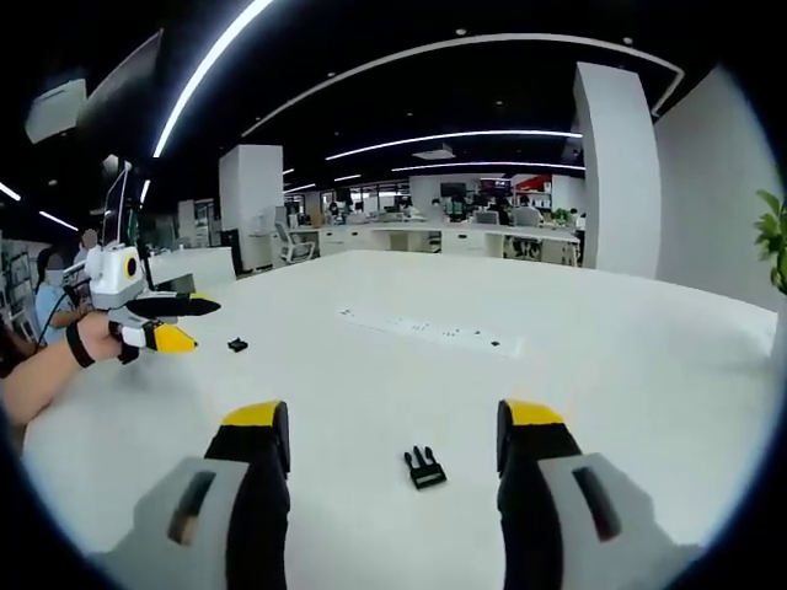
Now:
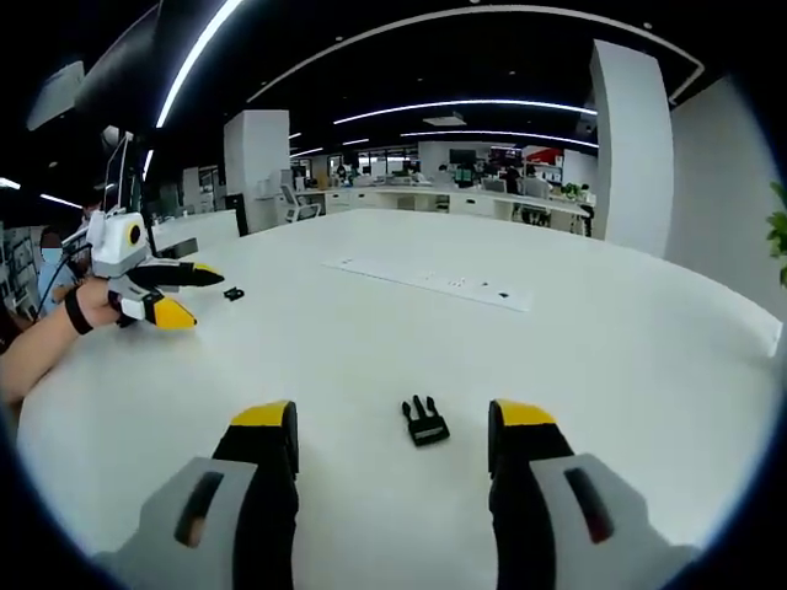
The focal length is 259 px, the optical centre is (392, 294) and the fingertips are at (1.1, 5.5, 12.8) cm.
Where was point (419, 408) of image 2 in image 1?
[419, 457]
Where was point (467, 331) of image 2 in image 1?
[461, 382]
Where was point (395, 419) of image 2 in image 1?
[397, 468]
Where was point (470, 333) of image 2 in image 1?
[464, 384]
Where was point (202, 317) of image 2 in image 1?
[203, 347]
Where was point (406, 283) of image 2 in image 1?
[403, 335]
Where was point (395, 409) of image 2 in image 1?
[397, 459]
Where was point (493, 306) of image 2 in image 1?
[486, 355]
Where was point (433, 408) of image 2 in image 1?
[431, 457]
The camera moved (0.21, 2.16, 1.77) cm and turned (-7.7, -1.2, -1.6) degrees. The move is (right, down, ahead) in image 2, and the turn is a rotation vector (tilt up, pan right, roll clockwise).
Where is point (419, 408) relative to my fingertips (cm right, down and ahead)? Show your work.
Same point in image 1: (419, 457)
Lens distortion: too large to triangulate
Depth ≈ 13.9 cm
Right of the camera ≈ 1.5 cm
Down from the camera ≈ 6.6 cm
Offset = (right, down, depth) - fingertips = (1.5, 6.6, 13.9) - (1.1, 5.5, 12.8) = (0.4, 1.1, 1.1) cm
Would closing now pinch that exact spot? maybe
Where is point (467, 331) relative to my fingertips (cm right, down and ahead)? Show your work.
Same point in image 1: (461, 382)
Lens distortion: too large to triangulate
Depth ≈ 22.7 cm
Right of the camera ≈ 6.8 cm
Down from the camera ≈ 3.4 cm
Offset = (right, down, depth) - fingertips = (6.8, 3.4, 22.7) - (1.1, 5.5, 12.8) = (5.7, -2.1, 9.9) cm
Would closing now pinch that exact spot? no
